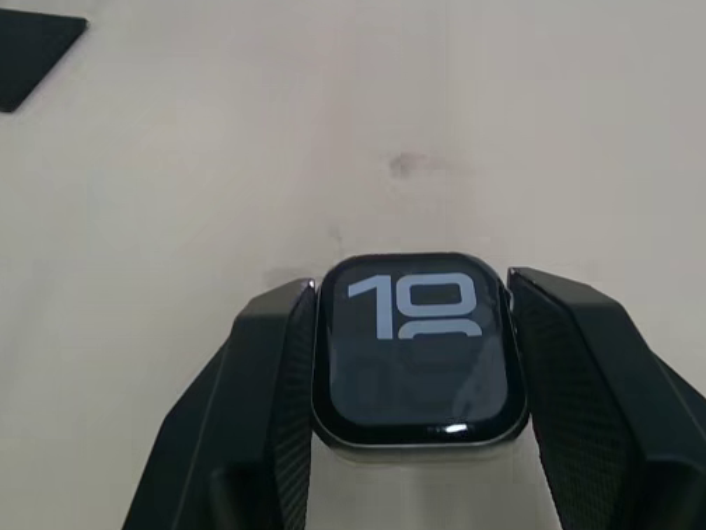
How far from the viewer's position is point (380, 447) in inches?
3.42

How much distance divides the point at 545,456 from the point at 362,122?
12.1 cm

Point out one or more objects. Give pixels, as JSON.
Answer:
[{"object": "matte beige table", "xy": [582, 111]}]

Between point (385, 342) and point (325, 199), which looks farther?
point (325, 199)

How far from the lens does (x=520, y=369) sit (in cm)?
9.1

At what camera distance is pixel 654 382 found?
6.3 cm

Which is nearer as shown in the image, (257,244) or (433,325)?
(433,325)

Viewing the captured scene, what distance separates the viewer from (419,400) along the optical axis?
0.292 ft

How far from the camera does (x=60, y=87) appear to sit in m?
0.202

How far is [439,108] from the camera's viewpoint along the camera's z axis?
0.177m

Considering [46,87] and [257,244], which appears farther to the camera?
[46,87]

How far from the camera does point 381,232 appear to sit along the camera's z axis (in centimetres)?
15.1

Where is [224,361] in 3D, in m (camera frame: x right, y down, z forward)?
(-0.016, 0.012, 0.070)

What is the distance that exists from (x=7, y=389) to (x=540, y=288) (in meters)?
0.125

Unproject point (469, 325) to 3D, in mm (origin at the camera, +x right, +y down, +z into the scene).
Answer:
(20, 11, 95)

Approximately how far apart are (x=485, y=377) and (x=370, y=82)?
0.418 feet

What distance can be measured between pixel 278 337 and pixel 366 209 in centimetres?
8.8

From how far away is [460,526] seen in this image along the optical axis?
0.104m
